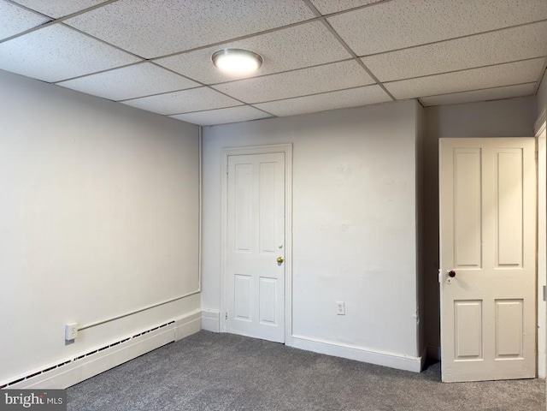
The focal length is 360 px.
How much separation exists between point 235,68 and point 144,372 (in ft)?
8.63

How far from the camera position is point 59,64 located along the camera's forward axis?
2.37m

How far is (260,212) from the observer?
4.00 m

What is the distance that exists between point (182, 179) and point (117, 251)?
1122mm

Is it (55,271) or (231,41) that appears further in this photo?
(55,271)

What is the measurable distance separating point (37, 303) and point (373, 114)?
322cm

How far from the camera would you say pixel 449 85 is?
2.80m

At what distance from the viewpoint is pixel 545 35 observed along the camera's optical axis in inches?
76.2

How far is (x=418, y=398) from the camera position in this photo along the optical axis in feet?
8.96

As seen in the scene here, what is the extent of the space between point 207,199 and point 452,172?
8.72 feet

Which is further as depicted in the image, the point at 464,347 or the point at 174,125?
the point at 174,125

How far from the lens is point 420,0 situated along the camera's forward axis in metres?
1.61

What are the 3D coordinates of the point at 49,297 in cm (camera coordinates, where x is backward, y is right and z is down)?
(-278, -173, 71)

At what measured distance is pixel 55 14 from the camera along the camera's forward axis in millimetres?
1742

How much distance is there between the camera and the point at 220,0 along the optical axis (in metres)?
1.60

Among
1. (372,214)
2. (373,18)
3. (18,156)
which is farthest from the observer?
(372,214)

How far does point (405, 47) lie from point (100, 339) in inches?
129

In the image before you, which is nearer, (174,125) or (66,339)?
(66,339)

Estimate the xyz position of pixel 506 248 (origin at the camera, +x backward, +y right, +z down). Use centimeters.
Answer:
(-300, 194, 36)

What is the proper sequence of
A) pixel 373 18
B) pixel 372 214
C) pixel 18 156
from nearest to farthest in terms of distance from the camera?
1. pixel 373 18
2. pixel 18 156
3. pixel 372 214

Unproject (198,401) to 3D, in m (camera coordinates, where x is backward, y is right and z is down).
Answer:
(-2.68, -0.56, 1.46)

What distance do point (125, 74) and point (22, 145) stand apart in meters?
0.92

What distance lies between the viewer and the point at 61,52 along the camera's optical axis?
218 centimetres
